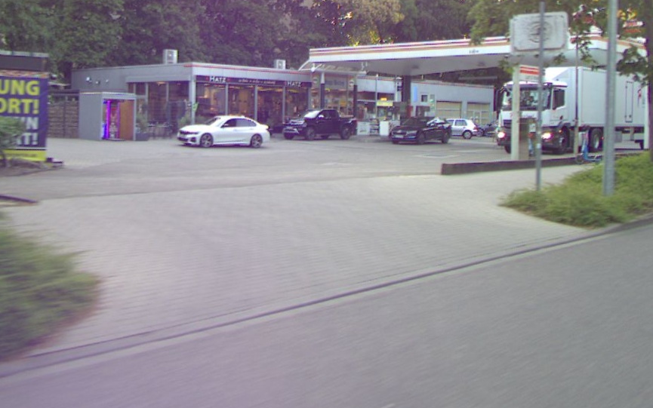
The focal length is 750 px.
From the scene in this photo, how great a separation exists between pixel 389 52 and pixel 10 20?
87.2 ft

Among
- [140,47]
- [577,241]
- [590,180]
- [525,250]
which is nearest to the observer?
[525,250]

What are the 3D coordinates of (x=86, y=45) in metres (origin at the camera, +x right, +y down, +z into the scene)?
(-17.22, -10.93, 51.50)

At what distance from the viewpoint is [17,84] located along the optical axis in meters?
21.0

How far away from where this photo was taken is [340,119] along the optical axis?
4572 centimetres

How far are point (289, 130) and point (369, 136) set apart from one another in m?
4.65

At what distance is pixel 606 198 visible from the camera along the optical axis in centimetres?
1246

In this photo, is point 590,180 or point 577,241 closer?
point 577,241

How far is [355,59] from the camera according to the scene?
4419 cm

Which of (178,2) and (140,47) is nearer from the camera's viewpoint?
(178,2)

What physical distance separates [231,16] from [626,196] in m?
57.7

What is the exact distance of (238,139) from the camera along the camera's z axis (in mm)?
35102

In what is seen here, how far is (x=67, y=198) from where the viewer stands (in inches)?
453

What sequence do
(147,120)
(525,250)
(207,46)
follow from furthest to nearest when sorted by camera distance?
(207,46) > (147,120) > (525,250)

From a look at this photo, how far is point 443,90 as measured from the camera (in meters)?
62.0

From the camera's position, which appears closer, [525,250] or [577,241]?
[525,250]

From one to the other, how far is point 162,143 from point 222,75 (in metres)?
10.6

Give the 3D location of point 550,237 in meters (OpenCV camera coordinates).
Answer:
(2.85, 0.38, 10.50)

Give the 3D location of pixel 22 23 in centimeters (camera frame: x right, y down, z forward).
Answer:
(-1973, -1123, 4565)

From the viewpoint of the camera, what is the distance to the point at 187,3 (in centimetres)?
5642

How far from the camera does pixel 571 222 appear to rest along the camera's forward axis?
11.9 m

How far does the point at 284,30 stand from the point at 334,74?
77.1 ft

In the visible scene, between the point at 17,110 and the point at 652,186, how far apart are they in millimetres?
16336
